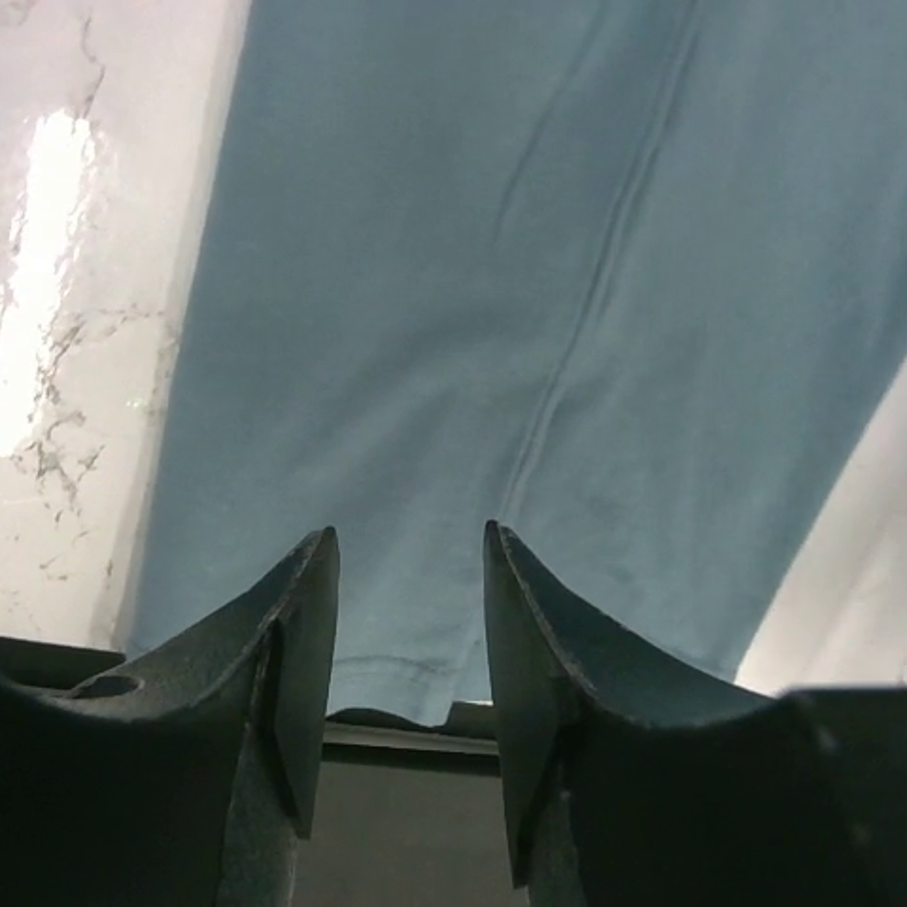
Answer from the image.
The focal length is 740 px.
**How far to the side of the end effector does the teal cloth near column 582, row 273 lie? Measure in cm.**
right: 5.3

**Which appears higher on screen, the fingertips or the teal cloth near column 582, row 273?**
the teal cloth near column 582, row 273

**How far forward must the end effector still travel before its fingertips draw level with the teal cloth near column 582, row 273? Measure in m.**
0.106

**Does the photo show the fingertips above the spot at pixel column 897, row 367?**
no

